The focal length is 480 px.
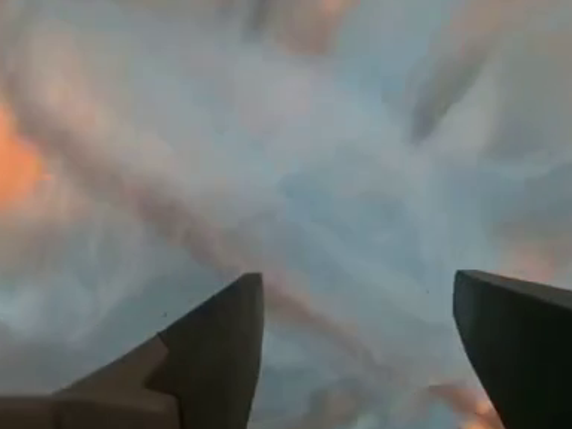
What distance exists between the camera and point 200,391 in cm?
7.1

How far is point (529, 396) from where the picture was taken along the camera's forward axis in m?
0.07

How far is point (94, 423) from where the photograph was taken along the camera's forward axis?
0.156ft

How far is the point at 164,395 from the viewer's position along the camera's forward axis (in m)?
0.06

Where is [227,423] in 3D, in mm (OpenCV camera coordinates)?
(-10, 36, 83)

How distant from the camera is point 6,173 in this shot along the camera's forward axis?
425mm

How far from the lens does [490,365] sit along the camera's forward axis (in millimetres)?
90

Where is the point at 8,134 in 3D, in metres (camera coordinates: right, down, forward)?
(-0.247, -0.071, 0.440)

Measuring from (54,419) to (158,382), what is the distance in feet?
0.08

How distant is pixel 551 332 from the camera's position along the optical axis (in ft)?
0.24

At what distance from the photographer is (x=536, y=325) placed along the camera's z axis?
77mm

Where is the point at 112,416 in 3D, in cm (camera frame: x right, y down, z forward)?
(-1.8, 2.1, 5.1)

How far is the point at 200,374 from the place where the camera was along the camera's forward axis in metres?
0.07
